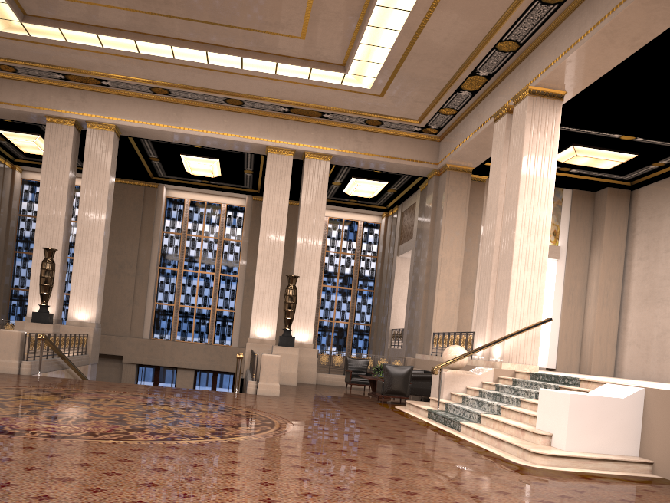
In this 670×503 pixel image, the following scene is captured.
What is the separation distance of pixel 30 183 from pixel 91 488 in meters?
23.2

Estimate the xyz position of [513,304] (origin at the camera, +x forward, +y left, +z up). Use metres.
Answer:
(12.74, -3.39, -1.01)

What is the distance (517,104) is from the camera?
13.7 metres

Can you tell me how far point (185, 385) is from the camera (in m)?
24.3

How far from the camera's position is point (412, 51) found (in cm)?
1461

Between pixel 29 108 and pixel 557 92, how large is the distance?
13.1 metres

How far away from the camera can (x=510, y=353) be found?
12605mm

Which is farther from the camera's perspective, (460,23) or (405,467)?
(460,23)

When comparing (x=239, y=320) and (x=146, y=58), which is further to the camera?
(x=239, y=320)

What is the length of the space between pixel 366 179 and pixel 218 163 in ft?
15.4

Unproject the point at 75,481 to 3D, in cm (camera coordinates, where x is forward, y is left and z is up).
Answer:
(451, 179, -157)

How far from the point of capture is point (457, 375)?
12388 mm

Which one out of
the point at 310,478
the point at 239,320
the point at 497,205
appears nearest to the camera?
the point at 310,478

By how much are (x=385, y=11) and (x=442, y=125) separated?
5890 mm

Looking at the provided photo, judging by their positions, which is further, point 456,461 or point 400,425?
point 400,425

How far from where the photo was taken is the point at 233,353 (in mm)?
24440

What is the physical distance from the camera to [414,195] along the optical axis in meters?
22.8

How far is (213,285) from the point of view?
2562 cm

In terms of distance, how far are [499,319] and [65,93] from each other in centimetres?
1266

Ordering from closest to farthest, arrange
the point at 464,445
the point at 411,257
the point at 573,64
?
the point at 464,445 < the point at 573,64 < the point at 411,257

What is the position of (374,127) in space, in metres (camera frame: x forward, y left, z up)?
(19.30, -1.10, 3.39)

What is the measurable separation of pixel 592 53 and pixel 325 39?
18.2 feet

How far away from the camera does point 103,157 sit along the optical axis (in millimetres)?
18407
